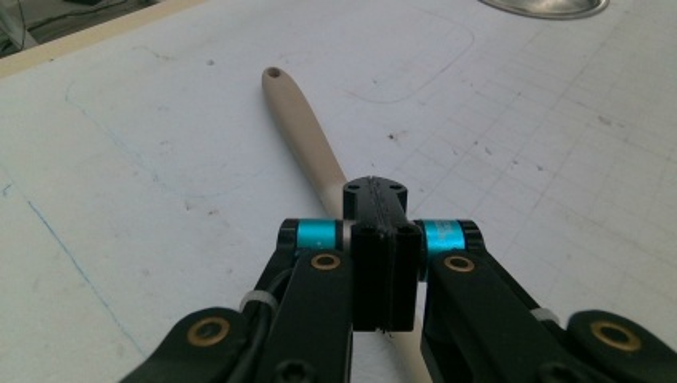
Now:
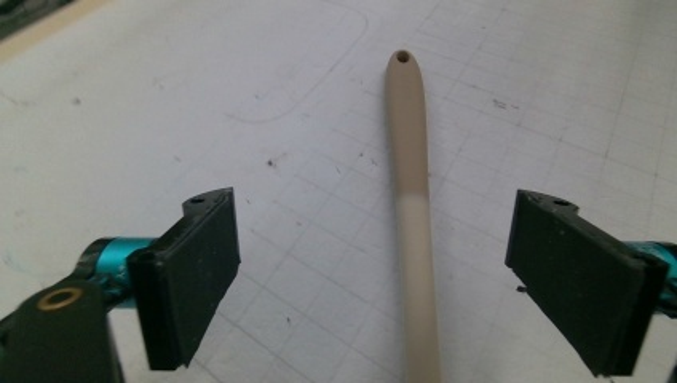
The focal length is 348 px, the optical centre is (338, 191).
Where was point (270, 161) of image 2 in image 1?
[391, 136]
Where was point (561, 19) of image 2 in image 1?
[661, 59]
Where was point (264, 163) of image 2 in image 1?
[386, 136]
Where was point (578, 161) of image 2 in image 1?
out of view
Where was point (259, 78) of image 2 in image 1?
[377, 68]
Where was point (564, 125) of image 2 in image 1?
[671, 147]
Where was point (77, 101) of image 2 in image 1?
[211, 62]
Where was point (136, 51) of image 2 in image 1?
[263, 31]
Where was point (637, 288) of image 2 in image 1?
on the gripper
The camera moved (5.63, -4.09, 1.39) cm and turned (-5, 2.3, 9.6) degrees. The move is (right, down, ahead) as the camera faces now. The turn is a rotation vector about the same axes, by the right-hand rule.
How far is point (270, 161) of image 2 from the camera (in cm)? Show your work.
In image 1: (391, 136)
Lens distortion: small
With the camera's turn undone = (391, 136) rotated by (5, -2.3, -9.6) degrees = (365, 98)
Shift in x = 365 - 270 = 95 px
Pixels from centre = 365 - 338 = 27 px
Depth = (focal length × move right - pixels from centre × move ahead) / shift = (348 × 5.63 - 27 × 1.39) / 95 = (1959.24 - 37.53) / 95 = 1921.71 / 95 = 20.2 cm
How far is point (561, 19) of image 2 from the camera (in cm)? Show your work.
In image 1: (661, 59)
Lens distortion: small
With the camera's turn undone = (661, 59) rotated by (5, -2.3, -9.6) degrees = (620, -24)
Shift in x = 620 - 561 = 59 px
Pixels from centre = 620 - 338 = 282 px
Depth = (focal length × move right - pixels from centre × move ahead) / shift = (348 × 5.63 - 282 × 1.39) / 59 = (1959.24 - 391.98) / 59 = 1567.26 / 59 = 26.6 cm
